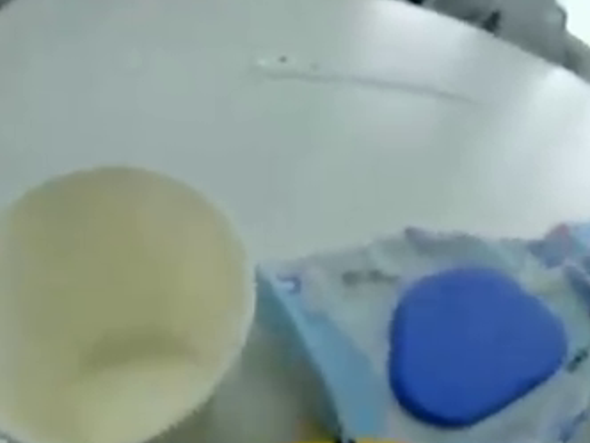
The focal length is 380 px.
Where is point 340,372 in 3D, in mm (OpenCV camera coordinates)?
(16, 53, 125)

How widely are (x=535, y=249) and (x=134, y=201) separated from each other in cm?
22.4

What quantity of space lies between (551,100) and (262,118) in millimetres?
652

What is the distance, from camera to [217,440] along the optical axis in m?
0.117

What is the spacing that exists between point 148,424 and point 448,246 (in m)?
0.160

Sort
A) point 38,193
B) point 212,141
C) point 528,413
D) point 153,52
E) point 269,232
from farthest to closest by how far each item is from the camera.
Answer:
point 153,52 → point 212,141 → point 269,232 → point 528,413 → point 38,193

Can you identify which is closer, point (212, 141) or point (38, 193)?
point (38, 193)

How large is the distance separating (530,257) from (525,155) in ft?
0.679

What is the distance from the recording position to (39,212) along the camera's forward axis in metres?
0.082

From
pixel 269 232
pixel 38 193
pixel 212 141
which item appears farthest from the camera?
pixel 212 141

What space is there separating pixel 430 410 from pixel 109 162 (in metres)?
0.216

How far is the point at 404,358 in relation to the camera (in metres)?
0.132

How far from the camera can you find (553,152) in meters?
0.391

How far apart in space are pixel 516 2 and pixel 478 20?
85.4 centimetres

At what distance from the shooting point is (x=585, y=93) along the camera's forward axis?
0.927m

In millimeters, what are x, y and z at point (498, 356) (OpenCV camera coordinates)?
(88, 57, 139)

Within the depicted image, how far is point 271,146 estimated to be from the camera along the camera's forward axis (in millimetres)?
248

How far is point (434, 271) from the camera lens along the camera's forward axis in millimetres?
167

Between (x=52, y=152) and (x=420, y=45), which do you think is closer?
(x=52, y=152)

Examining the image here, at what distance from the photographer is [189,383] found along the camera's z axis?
12.9 centimetres

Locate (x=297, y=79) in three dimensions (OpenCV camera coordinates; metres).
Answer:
(0.000, -0.133, 0.335)

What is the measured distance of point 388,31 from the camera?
0.567 m

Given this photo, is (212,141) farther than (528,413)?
Yes
